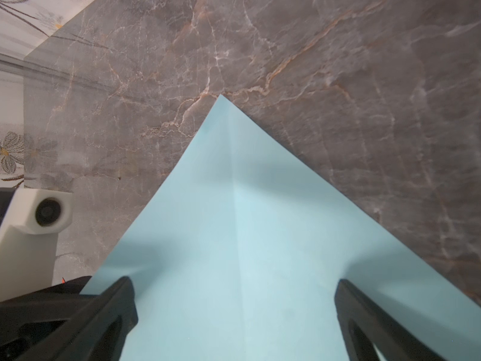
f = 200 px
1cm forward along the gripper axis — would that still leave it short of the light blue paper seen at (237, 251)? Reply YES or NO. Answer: YES.
